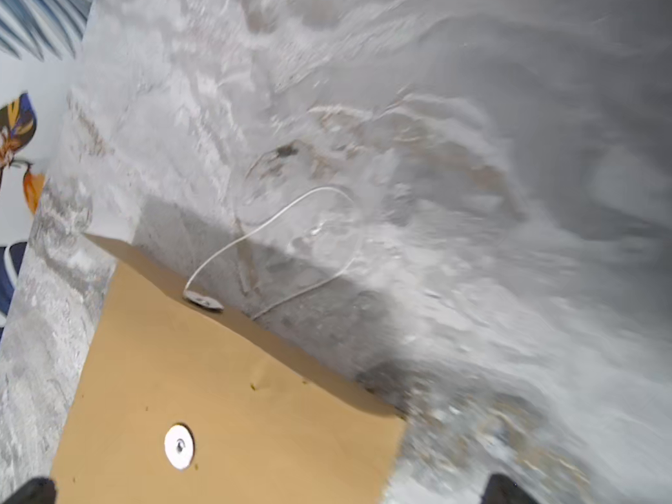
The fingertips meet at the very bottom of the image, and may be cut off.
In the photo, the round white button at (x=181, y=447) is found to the left of the gripper.
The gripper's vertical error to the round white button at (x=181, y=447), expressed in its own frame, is 13.4 centimeters down.
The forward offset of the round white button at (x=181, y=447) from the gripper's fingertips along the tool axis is 13.0 centimeters.
